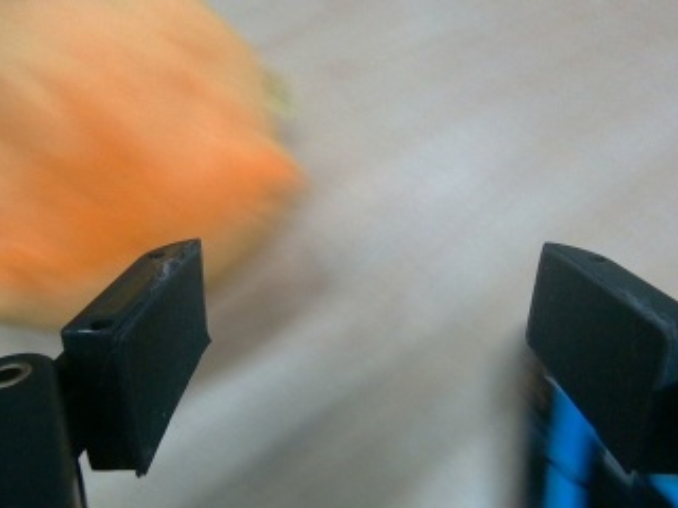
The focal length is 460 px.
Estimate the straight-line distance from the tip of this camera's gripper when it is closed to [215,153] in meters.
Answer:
0.074

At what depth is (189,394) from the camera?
7.07 inches

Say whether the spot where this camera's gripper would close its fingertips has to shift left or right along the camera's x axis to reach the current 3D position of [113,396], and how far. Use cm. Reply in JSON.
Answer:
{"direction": "left", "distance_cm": 3.9}

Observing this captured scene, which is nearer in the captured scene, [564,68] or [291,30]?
[564,68]

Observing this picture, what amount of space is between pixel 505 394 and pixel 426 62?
18.3 cm

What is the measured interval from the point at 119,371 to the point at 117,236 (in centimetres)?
9.1

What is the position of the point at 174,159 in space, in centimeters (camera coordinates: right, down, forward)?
(-5.3, -3.1, 14.8)

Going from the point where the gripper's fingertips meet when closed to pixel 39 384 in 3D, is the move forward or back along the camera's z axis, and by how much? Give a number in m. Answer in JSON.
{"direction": "back", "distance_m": 0.057}

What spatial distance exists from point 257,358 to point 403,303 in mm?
64

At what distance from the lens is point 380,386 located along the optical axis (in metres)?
0.179

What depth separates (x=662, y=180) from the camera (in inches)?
8.63

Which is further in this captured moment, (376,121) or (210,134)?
(376,121)

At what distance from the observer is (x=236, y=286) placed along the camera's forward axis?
0.200m

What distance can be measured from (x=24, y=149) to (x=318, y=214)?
118 millimetres

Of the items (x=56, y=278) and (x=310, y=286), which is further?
(x=310, y=286)

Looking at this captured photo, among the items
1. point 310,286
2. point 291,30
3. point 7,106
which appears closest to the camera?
point 7,106

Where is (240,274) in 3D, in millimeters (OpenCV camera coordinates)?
(-44, 9, 203)

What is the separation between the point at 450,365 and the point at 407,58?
0.175m

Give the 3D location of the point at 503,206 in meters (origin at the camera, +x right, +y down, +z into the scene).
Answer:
(0.076, -0.022, 0.215)

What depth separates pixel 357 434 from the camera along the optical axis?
0.562ft

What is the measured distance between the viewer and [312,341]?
18.8 centimetres

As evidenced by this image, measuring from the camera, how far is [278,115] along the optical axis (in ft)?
0.804

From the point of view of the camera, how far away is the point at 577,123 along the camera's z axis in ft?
0.775

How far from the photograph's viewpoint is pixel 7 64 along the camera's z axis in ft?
0.455

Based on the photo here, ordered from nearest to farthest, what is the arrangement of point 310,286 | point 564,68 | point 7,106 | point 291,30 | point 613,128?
point 7,106
point 310,286
point 613,128
point 564,68
point 291,30

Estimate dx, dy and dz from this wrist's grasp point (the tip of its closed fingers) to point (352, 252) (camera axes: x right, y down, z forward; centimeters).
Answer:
(0.0, -0.8, 9.2)

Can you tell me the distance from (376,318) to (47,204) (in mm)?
126
